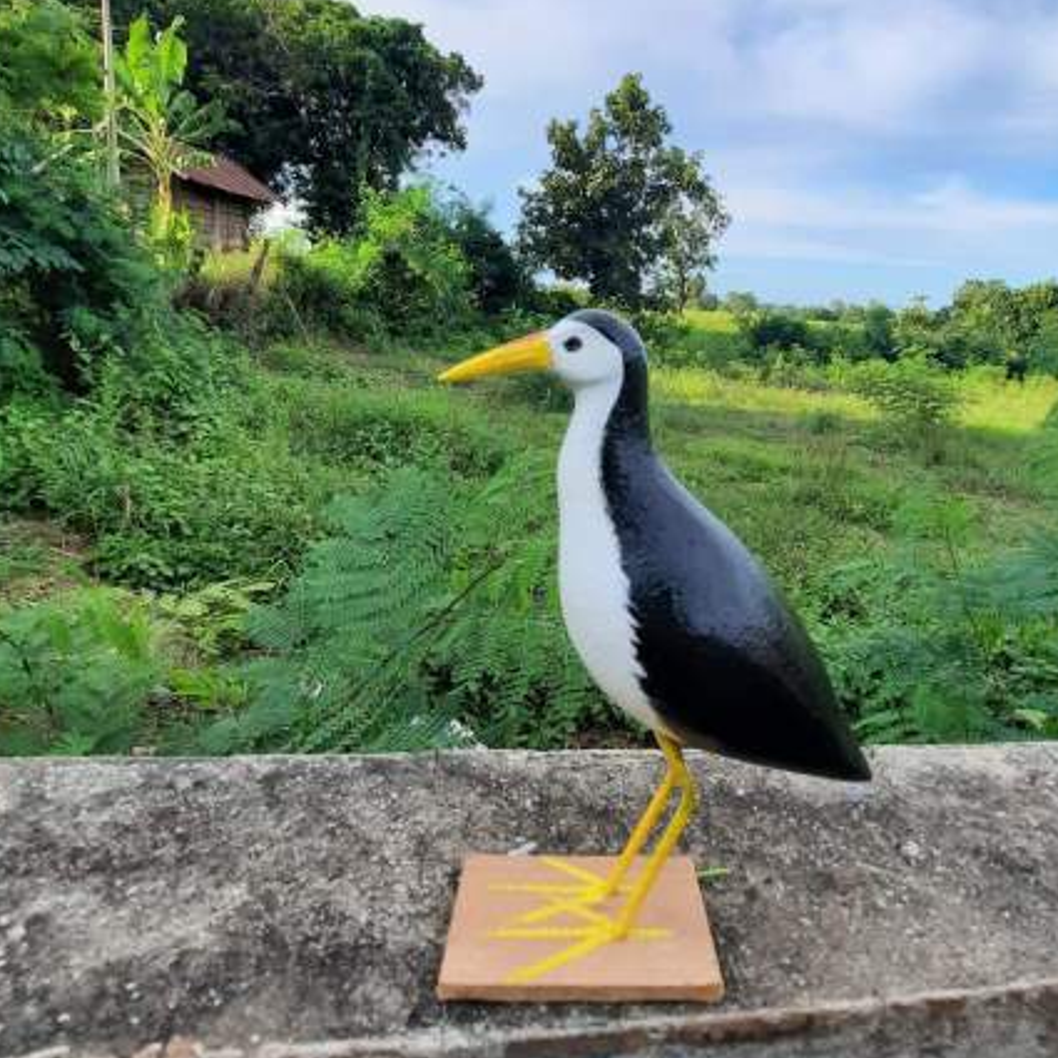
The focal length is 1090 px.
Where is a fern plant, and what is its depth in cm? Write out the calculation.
Position in the image: (419, 626)
Endpoints: (205, 745), (553, 556)
Size in pixels = √((553 - 205)² + (745 - 556)²) = 396 px
Real size ≈ 70.0 cm
Distance from the camera = focal length × real size / size in pixels = 1090 × 70.0 / 396 = 192.7 cm
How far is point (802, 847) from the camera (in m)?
1.433
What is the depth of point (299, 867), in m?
1.338
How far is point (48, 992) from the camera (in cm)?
114.2
